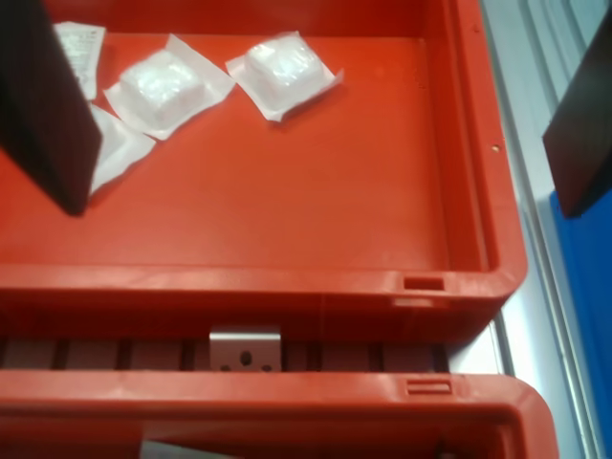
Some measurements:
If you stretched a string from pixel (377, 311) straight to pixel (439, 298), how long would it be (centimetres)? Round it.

About 4 centimetres.

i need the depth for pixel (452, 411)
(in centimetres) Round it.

About 24 centimetres.

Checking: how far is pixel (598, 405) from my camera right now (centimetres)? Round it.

About 35 centimetres.

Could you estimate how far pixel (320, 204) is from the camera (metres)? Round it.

About 0.42 metres.

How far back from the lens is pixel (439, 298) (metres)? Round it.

About 0.31 metres.

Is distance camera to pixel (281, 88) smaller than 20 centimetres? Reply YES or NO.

NO.

